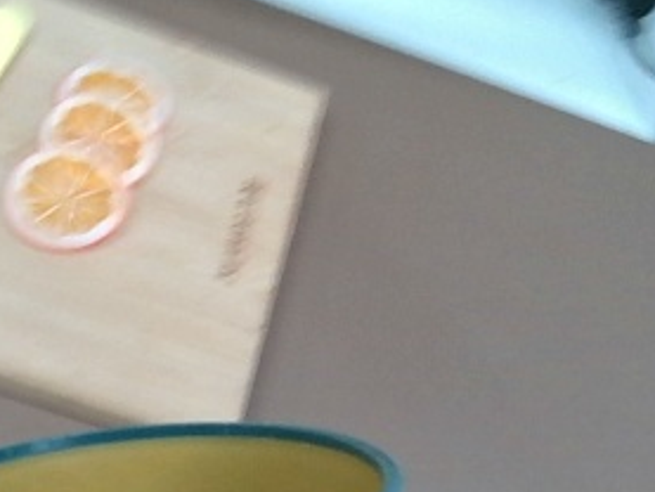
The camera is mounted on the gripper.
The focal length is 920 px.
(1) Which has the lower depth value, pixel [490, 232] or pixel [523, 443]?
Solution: pixel [523, 443]
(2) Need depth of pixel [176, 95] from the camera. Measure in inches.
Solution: about 20.0 inches
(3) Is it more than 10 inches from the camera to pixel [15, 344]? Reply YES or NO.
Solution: YES
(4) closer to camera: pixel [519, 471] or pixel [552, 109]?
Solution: pixel [519, 471]
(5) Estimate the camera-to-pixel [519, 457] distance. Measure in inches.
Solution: about 18.2 inches
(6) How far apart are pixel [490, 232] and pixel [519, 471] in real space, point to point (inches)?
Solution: about 5.9 inches
